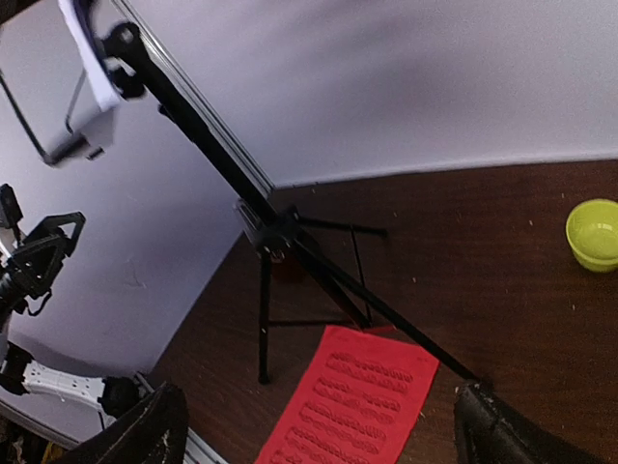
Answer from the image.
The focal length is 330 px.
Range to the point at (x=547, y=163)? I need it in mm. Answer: Close to 522 millimeters.
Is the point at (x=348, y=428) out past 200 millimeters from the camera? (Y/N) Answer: Y
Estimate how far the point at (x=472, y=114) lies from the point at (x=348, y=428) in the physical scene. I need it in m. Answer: About 0.600 meters.
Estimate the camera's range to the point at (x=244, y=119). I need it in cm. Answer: About 91.3 centimeters.
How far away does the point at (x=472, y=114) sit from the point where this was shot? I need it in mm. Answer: It's roughly 572 millimeters from the lens.
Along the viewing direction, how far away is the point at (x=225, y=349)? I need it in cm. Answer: About 65.9 centimeters.
